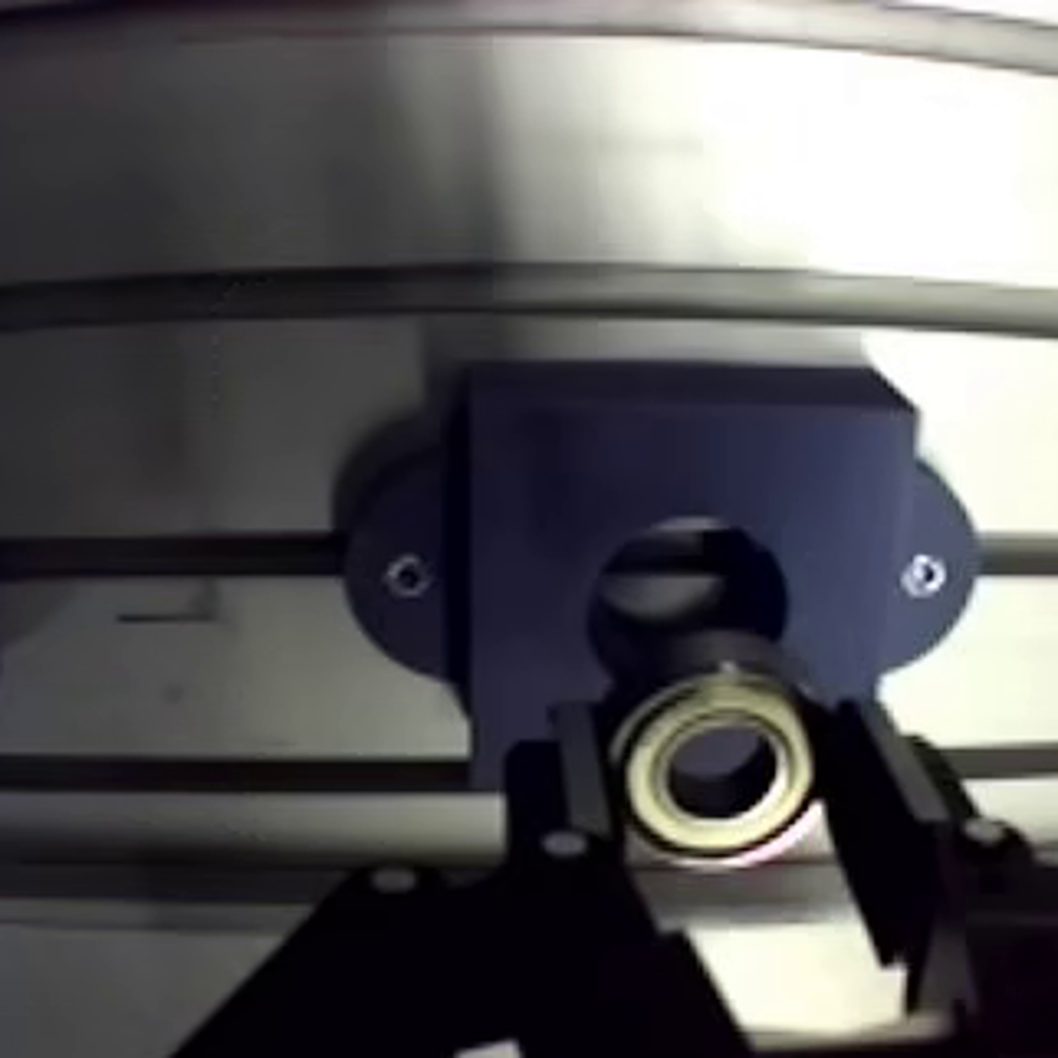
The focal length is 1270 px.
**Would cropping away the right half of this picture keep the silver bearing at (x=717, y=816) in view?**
no

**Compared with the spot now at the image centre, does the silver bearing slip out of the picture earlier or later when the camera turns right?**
later

